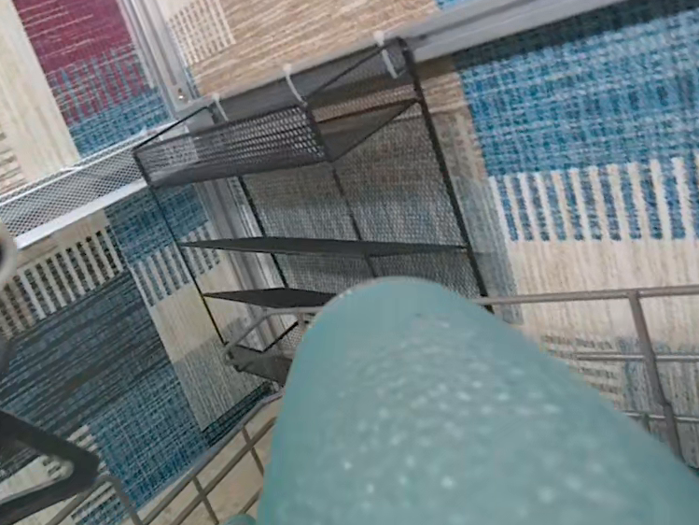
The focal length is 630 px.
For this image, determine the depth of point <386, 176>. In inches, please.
About 26.6in.
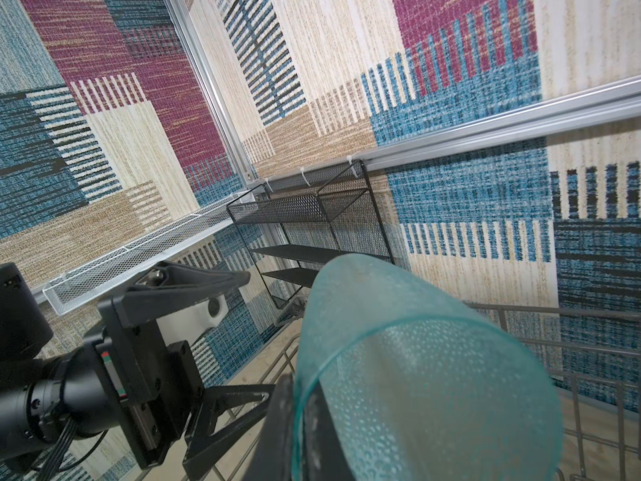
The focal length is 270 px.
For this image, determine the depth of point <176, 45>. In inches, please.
About 25.2in.
